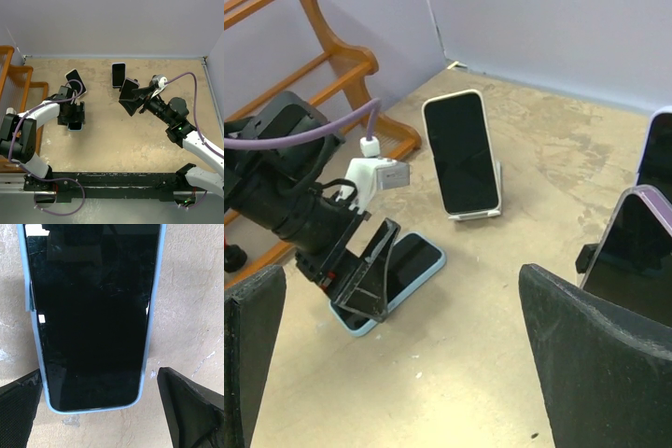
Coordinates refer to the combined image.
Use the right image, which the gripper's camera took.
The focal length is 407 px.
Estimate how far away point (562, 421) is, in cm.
11.0
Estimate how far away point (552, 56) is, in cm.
66.8
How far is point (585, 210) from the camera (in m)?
0.49
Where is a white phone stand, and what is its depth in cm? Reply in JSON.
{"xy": [477, 216], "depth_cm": 52.2}
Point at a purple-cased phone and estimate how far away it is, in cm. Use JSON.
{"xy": [656, 256], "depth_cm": 20.6}
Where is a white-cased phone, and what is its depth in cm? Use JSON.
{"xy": [460, 154], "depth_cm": 49.2}
